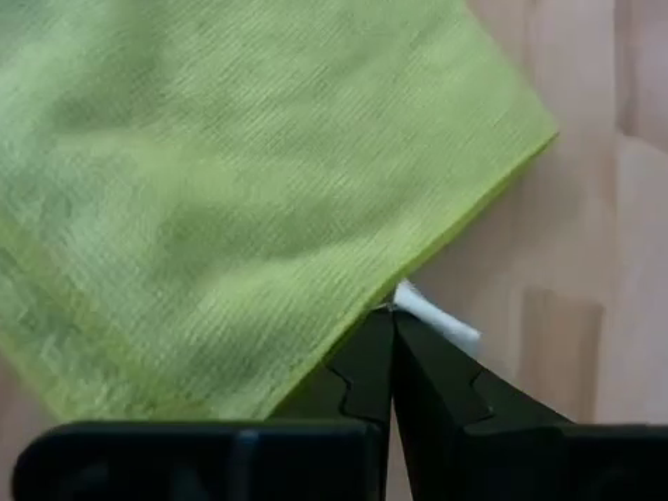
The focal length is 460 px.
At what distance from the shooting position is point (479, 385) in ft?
0.22

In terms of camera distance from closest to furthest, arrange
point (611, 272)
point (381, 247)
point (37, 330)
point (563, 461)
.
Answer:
point (563, 461), point (37, 330), point (381, 247), point (611, 272)

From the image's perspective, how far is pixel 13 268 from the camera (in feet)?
0.32

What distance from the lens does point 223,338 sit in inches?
3.97

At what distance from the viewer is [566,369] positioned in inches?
5.17

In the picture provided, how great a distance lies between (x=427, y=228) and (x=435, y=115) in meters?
0.04

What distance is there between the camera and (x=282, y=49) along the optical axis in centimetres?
12.8

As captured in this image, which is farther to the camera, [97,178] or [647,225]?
[647,225]

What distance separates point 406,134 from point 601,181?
0.251ft

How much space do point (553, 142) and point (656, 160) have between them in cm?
4.8

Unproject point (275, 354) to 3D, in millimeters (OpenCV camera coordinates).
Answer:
(-13, 23, 103)

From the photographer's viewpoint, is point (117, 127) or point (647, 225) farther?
point (647, 225)

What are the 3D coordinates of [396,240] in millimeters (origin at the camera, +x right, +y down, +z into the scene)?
(17, -3, 120)

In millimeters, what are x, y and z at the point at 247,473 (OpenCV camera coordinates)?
(-7, 17, 35)

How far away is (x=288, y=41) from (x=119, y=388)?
9.9 centimetres

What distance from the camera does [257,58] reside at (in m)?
0.12

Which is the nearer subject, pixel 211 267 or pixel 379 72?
pixel 211 267

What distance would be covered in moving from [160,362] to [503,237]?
10.0 cm

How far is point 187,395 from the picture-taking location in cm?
9.7

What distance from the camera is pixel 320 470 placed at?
0.04 metres

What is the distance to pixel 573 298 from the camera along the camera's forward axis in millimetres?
138

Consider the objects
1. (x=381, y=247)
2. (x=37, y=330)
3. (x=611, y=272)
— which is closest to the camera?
(x=37, y=330)
